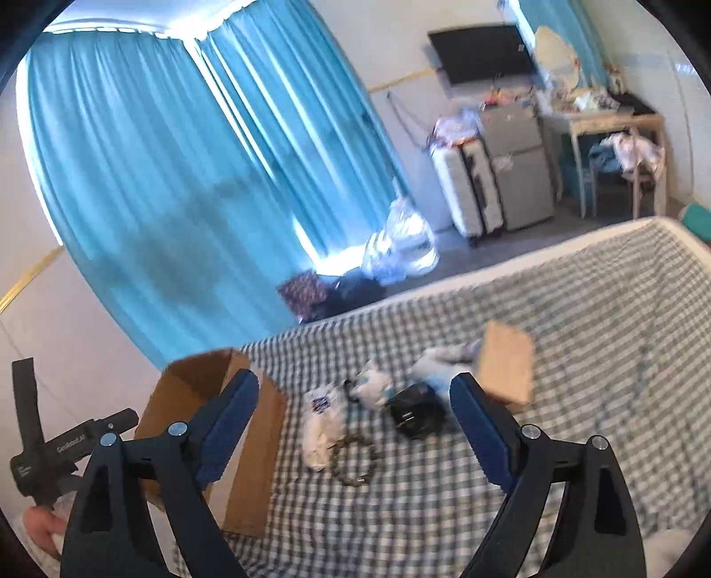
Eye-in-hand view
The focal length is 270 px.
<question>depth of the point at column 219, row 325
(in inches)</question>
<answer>I'd estimate 41 in.</answer>
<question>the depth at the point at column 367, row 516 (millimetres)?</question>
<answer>Maybe 252 mm.</answer>
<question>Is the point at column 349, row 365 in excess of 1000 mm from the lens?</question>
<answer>no</answer>
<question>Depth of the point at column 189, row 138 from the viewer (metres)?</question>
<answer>It's 1.14 m away.</answer>
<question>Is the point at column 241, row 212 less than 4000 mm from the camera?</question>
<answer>yes</answer>
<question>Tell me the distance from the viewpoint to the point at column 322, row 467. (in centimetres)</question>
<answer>That's 32 cm.</answer>
